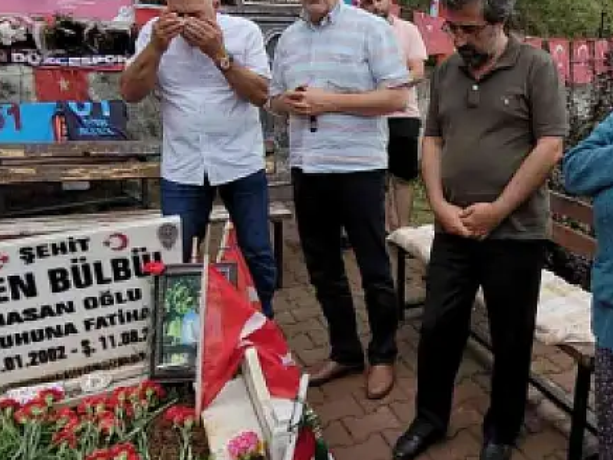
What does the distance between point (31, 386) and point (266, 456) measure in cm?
99

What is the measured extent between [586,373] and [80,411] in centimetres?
164

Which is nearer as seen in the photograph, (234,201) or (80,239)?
(80,239)

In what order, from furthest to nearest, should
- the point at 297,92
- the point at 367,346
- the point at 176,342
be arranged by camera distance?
the point at 367,346
the point at 297,92
the point at 176,342

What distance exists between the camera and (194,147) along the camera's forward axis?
3196 millimetres

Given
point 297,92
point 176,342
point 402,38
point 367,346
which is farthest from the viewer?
point 402,38

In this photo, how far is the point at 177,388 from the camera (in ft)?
7.48

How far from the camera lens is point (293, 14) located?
6.51 metres

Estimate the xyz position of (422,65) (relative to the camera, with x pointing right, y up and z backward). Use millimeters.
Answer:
(802, 1135, -4639)

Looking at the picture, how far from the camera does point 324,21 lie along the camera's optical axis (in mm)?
2998

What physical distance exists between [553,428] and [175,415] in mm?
1709

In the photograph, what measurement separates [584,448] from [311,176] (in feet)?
5.35

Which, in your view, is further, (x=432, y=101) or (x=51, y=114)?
(x=51, y=114)

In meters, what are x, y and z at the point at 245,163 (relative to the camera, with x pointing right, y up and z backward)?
(-0.25, 0.30, -3.24)

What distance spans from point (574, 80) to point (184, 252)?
19.9 ft

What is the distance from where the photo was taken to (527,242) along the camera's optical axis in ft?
7.81

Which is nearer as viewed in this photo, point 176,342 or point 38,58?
point 176,342

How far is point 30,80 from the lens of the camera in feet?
21.4

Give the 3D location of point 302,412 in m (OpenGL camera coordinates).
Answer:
(0.01, -0.43, -1.70)

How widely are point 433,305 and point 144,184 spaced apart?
4.60 metres

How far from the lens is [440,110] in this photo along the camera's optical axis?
100 inches

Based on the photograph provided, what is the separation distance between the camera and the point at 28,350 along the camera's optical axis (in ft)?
7.95

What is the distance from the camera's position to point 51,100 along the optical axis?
650 cm
